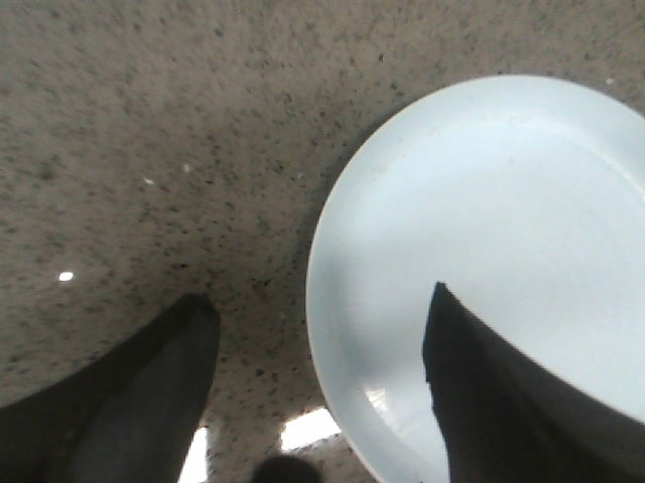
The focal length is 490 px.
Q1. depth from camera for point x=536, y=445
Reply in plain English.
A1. From the viewpoint of this photo, point x=536, y=445 is 7.1 cm away.

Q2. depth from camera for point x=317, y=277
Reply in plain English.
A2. From the viewpoint of this photo, point x=317, y=277 is 18.3 cm away.

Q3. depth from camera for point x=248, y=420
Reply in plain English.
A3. From the viewpoint of this photo, point x=248, y=420 is 18.8 cm away.

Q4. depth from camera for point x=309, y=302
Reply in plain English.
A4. From the viewpoint of this photo, point x=309, y=302 is 17.7 cm away.

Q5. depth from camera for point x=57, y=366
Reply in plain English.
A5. From the viewpoint of this photo, point x=57, y=366 is 18.2 cm away.

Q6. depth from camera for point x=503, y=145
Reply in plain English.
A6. From the viewpoint of this photo, point x=503, y=145 is 21.4 cm away.

